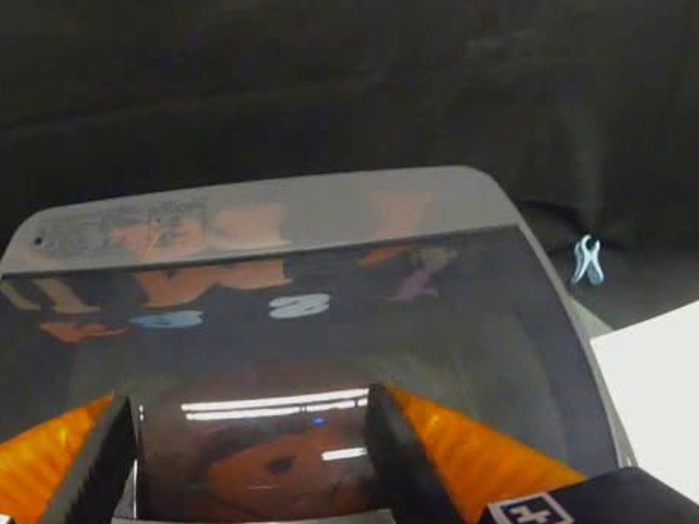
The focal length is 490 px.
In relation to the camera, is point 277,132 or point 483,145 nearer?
point 277,132

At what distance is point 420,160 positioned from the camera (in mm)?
872

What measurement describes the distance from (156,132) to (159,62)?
134 mm

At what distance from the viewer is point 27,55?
1.712 ft

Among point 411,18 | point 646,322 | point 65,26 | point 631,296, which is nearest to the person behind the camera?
point 646,322

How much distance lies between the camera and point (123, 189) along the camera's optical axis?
756mm

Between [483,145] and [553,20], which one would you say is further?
[483,145]

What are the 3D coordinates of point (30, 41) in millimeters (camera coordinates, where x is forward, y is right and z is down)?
(508, -440, -352)

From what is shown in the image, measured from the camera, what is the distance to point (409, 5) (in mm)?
628

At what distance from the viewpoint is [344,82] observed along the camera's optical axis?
706mm

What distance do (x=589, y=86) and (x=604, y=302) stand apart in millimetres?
724

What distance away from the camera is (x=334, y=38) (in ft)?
2.107

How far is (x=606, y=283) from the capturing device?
1258 millimetres

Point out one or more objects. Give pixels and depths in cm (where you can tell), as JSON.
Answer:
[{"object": "small pale clip", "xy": [589, 258], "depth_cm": 122.9}, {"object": "dark glass lid", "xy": [263, 326]}]

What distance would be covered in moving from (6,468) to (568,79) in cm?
98.5

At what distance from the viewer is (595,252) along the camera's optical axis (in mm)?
1227

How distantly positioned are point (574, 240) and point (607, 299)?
236mm

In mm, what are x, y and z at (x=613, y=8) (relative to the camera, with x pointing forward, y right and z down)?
(691, 538, -503)
